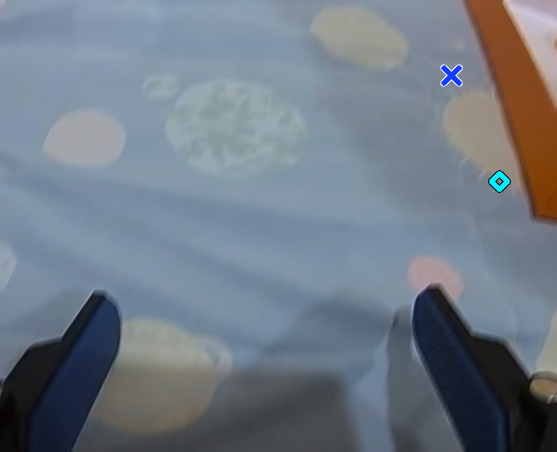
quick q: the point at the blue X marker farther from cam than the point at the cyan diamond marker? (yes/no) Yes.
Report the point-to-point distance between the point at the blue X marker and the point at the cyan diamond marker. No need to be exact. Just about 7 centimeters.
